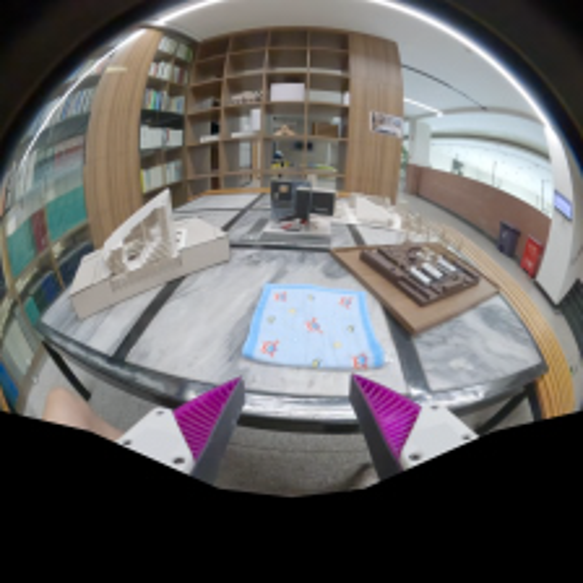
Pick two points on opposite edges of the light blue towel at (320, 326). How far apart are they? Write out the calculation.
Real size ≈ 25.3 cm
Edges: (251, 326), (370, 326)
Size in pixels = 370 − 251 = 119 px
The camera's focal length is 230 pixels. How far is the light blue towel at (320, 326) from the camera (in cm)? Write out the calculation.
Depth = focal length × real size ÷ size in pixels = 230 × 25.3 ÷ 119 = 48.9 cm
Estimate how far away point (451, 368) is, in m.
0.359
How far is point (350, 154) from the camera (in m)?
2.407
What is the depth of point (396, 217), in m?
1.331
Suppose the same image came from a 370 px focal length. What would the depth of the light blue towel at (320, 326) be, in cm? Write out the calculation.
Depth = focal length × real size ÷ size in pixels = 370 × 25.3 ÷ 119 = 78.7 cm
